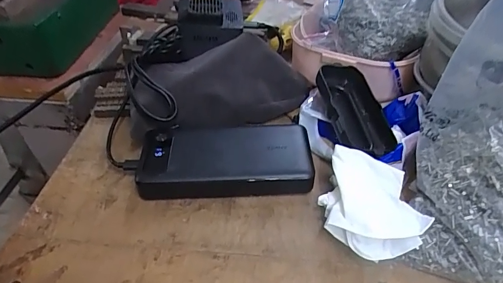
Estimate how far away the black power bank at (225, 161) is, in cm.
35.8
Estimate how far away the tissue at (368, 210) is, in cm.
30.7
